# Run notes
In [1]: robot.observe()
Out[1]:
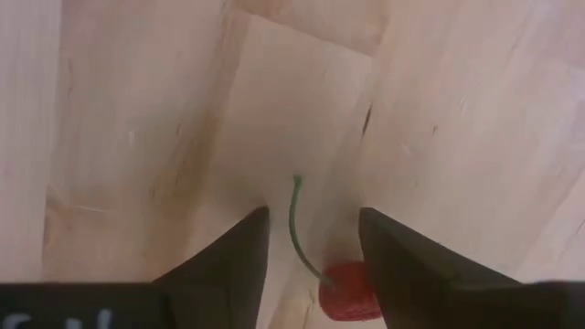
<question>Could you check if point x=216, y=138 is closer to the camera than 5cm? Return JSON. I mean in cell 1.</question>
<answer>{"estimate": false}</answer>
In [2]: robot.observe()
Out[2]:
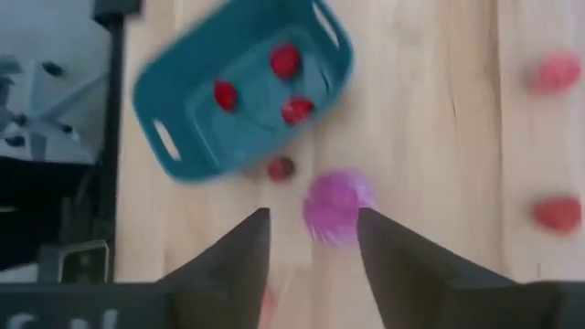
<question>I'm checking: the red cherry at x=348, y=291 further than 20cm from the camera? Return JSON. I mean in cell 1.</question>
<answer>{"estimate": false}</answer>
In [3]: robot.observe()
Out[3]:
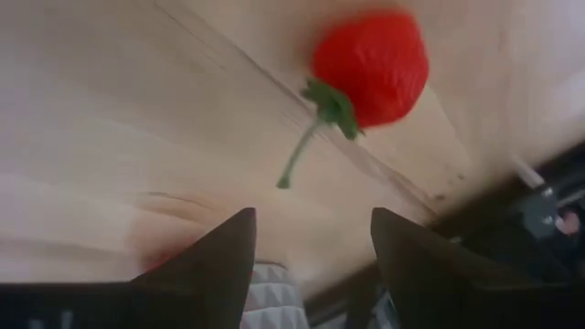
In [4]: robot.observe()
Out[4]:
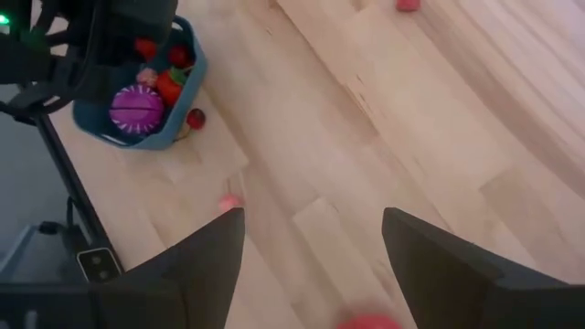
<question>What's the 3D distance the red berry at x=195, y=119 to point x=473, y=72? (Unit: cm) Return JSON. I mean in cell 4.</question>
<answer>{"estimate_cm": 32.0}</answer>
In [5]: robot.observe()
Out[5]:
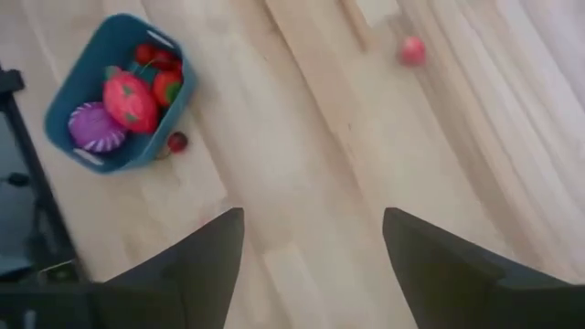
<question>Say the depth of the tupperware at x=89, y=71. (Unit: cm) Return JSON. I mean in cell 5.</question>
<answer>{"estimate_cm": 31.7}</answer>
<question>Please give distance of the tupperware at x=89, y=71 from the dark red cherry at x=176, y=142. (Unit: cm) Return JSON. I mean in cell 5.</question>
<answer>{"estimate_cm": 11.8}</answer>
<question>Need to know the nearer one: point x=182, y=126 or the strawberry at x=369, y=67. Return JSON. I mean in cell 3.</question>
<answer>{"estimate": "strawberry at x=369, y=67"}</answer>
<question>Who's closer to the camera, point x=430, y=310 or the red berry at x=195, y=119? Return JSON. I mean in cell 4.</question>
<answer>{"estimate": "point x=430, y=310"}</answer>
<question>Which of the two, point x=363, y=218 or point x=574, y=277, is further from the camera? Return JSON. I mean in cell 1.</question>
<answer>{"estimate": "point x=574, y=277"}</answer>
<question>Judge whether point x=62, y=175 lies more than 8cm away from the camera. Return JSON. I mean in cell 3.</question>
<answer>{"estimate": true}</answer>
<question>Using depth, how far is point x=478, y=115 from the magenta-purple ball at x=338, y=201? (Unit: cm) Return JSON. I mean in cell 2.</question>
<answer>{"estimate_cm": 12.7}</answer>
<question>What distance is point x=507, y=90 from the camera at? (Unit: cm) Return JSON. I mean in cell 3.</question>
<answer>{"estimate_cm": 17.3}</answer>
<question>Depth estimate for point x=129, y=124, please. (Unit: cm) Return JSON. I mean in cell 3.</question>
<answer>{"estimate_cm": 11.1}</answer>
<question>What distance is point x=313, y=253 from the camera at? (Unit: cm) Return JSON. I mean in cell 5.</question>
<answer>{"estimate_cm": 33.4}</answer>
